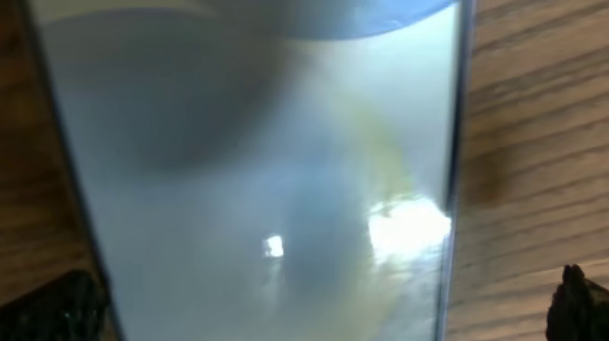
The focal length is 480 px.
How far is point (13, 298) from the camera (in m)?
0.11
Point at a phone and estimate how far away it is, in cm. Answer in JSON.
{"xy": [249, 26], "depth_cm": 8.0}
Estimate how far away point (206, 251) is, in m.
0.10
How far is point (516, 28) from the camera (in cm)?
9.5
